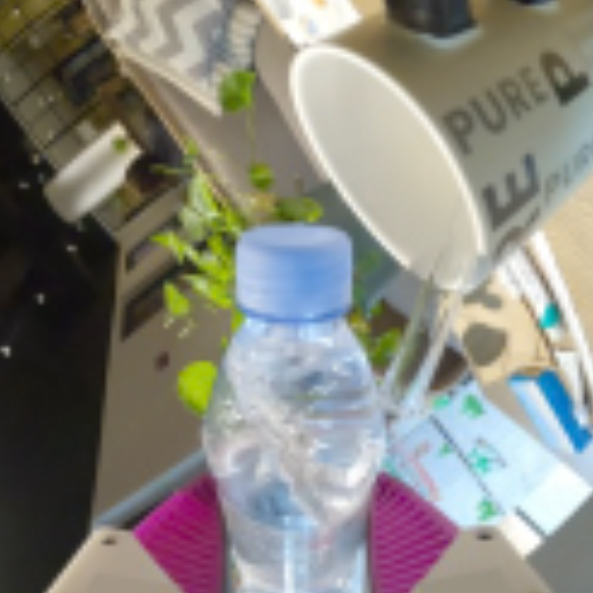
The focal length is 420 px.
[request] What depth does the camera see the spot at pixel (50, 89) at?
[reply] Approximately 15 ft
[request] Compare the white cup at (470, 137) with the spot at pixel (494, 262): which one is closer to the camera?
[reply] The white cup at (470, 137)
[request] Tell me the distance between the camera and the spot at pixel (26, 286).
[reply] Approximately 12 ft
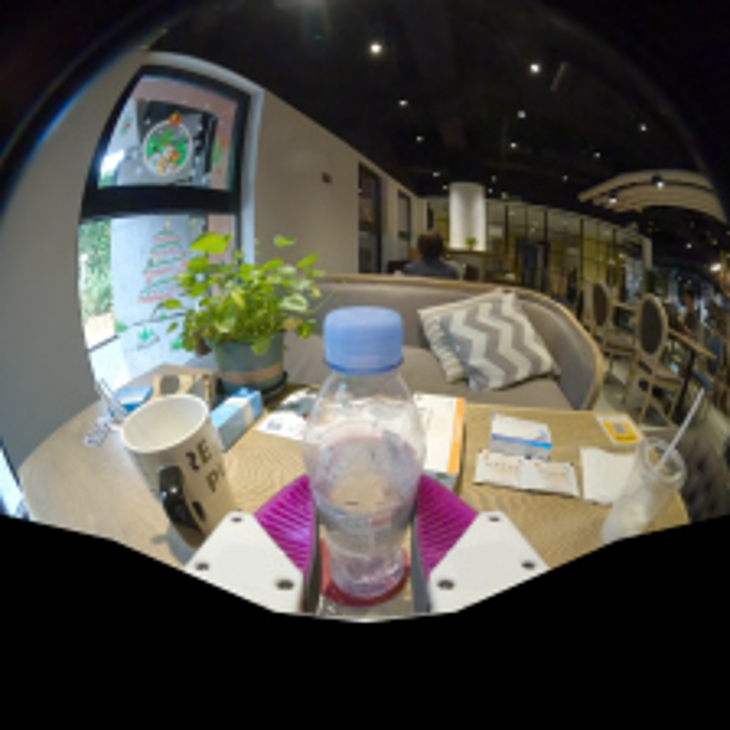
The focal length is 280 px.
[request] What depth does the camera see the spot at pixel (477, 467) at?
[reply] Approximately 1 ft
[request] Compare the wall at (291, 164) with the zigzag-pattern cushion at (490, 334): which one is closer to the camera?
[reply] The zigzag-pattern cushion
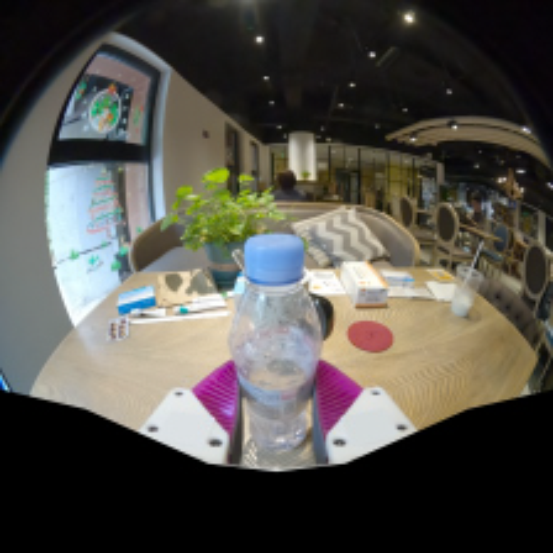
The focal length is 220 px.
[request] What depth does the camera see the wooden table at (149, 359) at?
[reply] Approximately 1 ft
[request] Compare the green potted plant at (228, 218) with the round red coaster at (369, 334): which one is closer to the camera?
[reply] The round red coaster
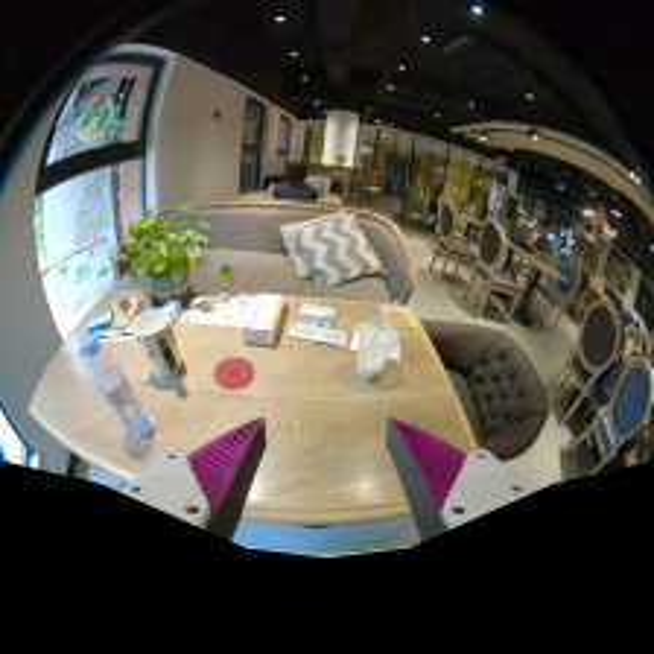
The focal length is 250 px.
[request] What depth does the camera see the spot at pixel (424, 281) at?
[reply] Approximately 9 ft
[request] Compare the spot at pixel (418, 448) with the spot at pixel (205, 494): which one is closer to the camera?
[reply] The spot at pixel (205, 494)
